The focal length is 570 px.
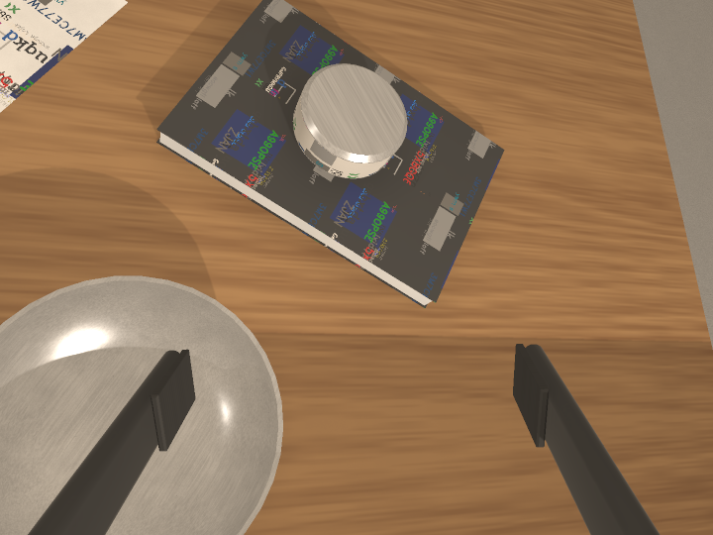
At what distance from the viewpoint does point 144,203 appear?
41.1 cm

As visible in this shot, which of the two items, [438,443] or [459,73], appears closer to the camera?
[438,443]

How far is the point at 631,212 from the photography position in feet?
1.860

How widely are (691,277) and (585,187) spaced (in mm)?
141

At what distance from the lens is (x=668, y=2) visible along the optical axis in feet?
5.669

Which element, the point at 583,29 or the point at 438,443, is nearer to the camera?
the point at 438,443

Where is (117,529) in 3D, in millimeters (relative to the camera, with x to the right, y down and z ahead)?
(-142, 155, 338)

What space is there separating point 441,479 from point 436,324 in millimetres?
116

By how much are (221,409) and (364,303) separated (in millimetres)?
134

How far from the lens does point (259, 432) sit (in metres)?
0.360

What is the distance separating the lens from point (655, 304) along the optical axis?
0.541 meters

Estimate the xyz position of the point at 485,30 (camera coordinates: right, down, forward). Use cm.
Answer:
(13.0, -23.9, 57.6)

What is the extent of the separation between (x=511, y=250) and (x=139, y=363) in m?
0.318

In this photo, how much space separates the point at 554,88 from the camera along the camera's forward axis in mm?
583

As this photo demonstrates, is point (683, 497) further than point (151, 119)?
Yes

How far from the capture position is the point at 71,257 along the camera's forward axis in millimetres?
384

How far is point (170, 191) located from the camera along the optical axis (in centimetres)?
42.0

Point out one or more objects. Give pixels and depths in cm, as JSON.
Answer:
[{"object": "bowl", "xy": [93, 375], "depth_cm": 36.3}, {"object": "book", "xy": [345, 216], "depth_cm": 43.8}, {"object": "can", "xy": [349, 121], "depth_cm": 42.3}]
